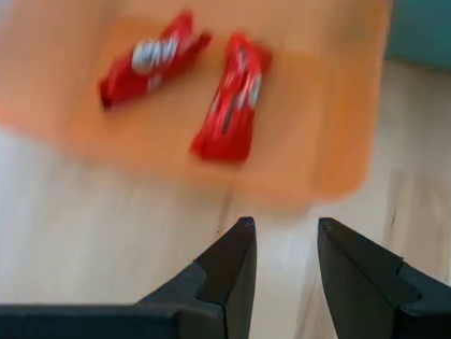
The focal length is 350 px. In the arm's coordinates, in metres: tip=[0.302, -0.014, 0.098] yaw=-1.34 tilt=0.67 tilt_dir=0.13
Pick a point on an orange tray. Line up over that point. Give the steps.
Orange tray: at (339, 103)
Spot straight below the gripper: (261, 257)
Error right in the image ≈ 0.049 m
Error up in the image ≈ 0.094 m
Image right, in the arm's axes = (cos(yaw), sin(yaw)) = (cos(-1.34), sin(-1.34)) = (0.229, -0.973)
Image up, in the arm's axes = (-sin(yaw), cos(yaw)) = (0.973, 0.229)
Move = error right * image right + error up * image up = 0.049 * (0.229, -0.973) + 0.094 * (0.973, 0.229) = (0.103, -0.026) m
Goal = tip + move = (0.302, -0.014) + (0.103, -0.026) = (0.405, -0.040) m
Length of the move = sqrt(0.103^2 + (-0.026)^2) = 0.106 m
Lined up to begin with (within 0.02 m)? 0.106 >= 0.02, so no
